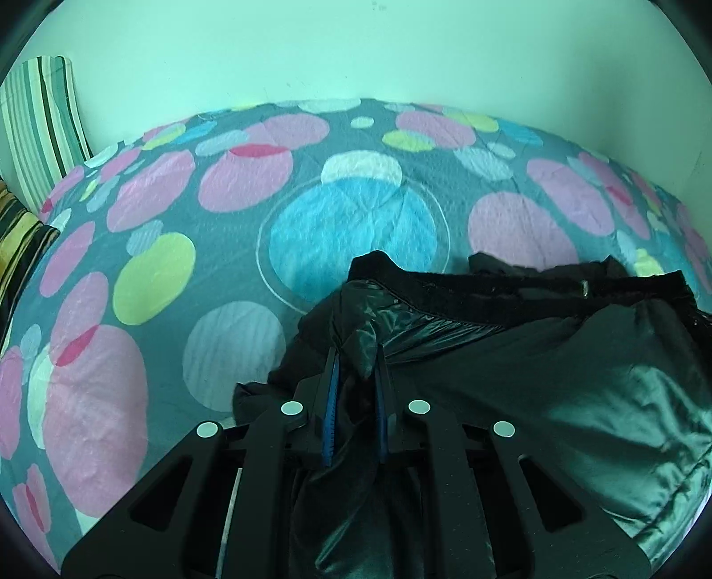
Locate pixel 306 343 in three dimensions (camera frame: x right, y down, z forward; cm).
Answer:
(-2.6, 2.9, 13.9)

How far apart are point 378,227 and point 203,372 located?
17.7 cm

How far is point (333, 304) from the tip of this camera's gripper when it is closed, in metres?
0.029

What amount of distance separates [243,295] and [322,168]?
16.7 cm

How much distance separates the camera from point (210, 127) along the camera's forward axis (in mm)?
374

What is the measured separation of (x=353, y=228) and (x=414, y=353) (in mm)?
131

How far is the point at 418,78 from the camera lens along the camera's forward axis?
38.1 centimetres

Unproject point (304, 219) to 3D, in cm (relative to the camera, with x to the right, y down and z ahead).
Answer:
(-4.6, -6.0, 23.5)

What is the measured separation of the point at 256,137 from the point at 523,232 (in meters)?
0.360

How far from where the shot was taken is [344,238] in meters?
0.222

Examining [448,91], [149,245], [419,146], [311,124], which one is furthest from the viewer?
[448,91]

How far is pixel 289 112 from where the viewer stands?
0.382m

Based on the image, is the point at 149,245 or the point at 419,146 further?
the point at 419,146

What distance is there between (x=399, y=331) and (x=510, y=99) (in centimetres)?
53.9

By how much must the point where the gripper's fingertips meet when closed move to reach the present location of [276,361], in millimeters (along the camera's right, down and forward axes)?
(-51, 12, 35)

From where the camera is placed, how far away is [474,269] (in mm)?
191

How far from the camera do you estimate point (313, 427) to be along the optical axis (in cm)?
7.0

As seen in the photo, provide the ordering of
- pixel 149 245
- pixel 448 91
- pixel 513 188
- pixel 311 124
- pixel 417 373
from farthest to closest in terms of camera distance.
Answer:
pixel 448 91
pixel 311 124
pixel 513 188
pixel 149 245
pixel 417 373

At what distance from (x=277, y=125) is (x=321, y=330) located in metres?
0.355

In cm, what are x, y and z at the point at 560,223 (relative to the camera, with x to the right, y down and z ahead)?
(23.1, -7.2, 24.2)

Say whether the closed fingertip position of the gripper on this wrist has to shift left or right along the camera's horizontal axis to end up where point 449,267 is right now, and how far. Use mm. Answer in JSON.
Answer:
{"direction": "right", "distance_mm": 73}

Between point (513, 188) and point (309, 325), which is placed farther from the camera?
point (513, 188)

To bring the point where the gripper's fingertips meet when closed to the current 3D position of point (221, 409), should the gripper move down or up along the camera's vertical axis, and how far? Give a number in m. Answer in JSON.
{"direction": "down", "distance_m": 0.041}

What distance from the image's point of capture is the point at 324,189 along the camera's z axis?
10.13 inches

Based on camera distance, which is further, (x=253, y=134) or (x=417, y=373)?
(x=253, y=134)

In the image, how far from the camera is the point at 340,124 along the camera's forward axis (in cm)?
34.7

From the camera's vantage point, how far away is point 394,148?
30.2 cm
